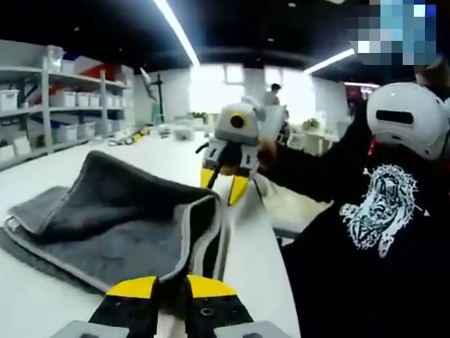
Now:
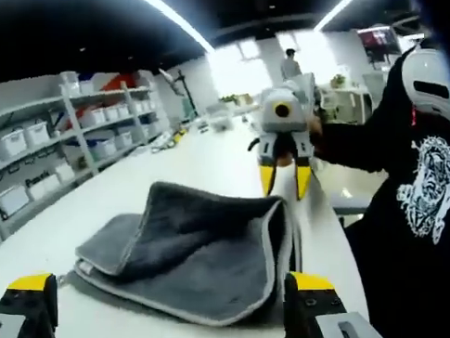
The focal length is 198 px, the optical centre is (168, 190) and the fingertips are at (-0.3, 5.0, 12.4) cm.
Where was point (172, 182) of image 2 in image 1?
[109, 154]
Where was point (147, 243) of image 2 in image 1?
[72, 208]
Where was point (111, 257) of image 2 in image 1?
[38, 217]
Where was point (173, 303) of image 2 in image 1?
[84, 268]
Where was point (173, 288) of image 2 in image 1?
[87, 254]
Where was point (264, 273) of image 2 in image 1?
[179, 250]
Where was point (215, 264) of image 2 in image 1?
[133, 238]
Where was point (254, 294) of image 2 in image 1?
[165, 268]
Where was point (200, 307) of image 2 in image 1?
[110, 276]
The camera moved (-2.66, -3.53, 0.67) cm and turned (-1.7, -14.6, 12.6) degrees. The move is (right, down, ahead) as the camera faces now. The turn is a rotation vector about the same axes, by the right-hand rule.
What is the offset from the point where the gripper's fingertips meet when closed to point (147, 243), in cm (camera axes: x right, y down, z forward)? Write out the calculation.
In image 1: (72, 208)
Lens distortion: small
With the camera's turn undone = (72, 208) rotated by (1.7, 14.6, -12.6) degrees = (133, 214)
Parallax in y = 214 - 243 = -29 px
Pixels from centre = 214 - 190 = 24 px
Depth = (focal length * move down - pixels from centre * move ahead) / parallax = (198 * (-3.53) - 24 * 0.67) / (-29) = (-698.94 - 16.08) / (-29) = -715.02 / (-29) = 24.7 cm
Right of the camera ≈ -2.7 cm
Down from the camera ≈ 6.8 cm
From the fingertips = (right, down, depth) - fingertips = (-2.7, 6.8, 24.7) - (-0.3, 5.0, 12.4) = (-2.4, 1.8, 12.3) cm
Is that point where the fingertips would close? no
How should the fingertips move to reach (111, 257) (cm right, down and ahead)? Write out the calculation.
In image 1: (38, 217)
Lens distortion: too large to triangulate
Depth ≈ 28.1 cm
Right of the camera ≈ -8.6 cm
Down from the camera ≈ 10.2 cm
From the fingertips = (right, down, depth) - fingertips = (-8.6, 10.2, 28.1) - (-0.3, 5.0, 12.4) = (-8.3, 5.2, 15.7) cm
Is that point where the fingertips would close? no
